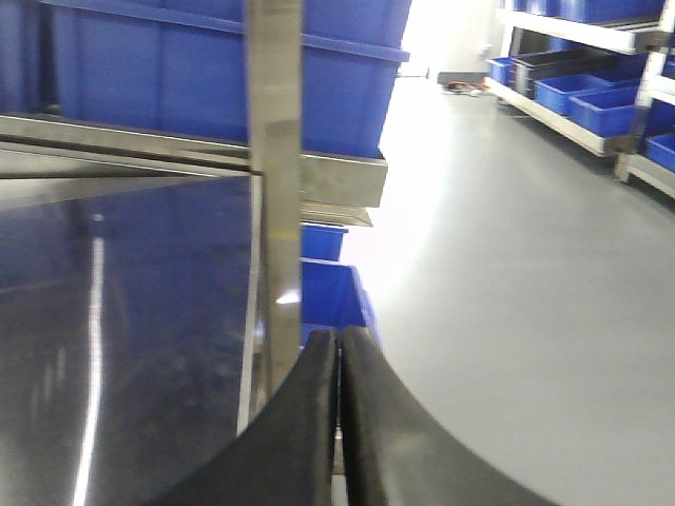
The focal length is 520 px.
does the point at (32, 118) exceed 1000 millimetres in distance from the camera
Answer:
no
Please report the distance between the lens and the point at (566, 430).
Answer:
1343 millimetres
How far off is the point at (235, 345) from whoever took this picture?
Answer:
367 millimetres
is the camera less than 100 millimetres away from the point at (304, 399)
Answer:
yes
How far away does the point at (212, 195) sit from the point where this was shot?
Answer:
605 millimetres
